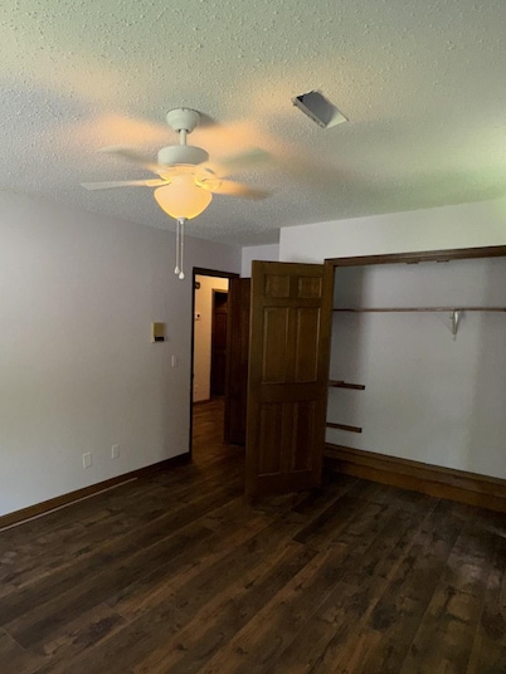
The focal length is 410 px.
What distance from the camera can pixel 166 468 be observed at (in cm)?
419

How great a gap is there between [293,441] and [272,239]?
2310mm

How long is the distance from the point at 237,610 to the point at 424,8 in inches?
103

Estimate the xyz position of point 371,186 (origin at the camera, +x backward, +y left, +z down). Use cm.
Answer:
(-299, -76, -98)

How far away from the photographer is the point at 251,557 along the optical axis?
2641mm

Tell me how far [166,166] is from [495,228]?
2674 millimetres

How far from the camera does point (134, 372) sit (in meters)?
3.82

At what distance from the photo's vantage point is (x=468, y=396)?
3868 millimetres

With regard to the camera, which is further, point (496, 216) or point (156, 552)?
point (496, 216)

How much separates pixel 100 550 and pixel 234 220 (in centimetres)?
294

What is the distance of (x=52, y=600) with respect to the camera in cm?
205

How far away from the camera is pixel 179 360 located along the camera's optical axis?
435cm

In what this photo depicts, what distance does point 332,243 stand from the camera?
4.04 metres

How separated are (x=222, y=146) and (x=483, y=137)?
127 cm

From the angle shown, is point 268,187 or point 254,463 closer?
point 268,187

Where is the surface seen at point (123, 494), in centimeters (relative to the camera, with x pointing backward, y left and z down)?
(-351, 120, 147)

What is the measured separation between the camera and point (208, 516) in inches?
126

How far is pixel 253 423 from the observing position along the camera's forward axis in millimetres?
3522

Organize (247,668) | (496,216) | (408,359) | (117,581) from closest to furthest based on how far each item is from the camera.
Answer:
(247,668) → (117,581) → (496,216) → (408,359)

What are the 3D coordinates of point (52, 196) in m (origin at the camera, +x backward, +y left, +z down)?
(-3.02, 1.53, -1.04)

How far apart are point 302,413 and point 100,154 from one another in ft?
8.69

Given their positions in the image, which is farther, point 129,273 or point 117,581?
point 129,273

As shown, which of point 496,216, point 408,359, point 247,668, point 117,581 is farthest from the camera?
point 408,359
